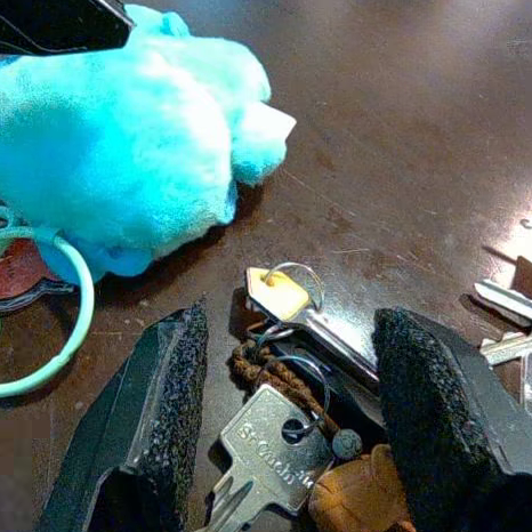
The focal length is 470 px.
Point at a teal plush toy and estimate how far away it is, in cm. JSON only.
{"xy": [120, 148], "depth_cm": 11.7}
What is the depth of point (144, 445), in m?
0.07
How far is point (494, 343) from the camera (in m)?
0.14
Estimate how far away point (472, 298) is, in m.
0.15
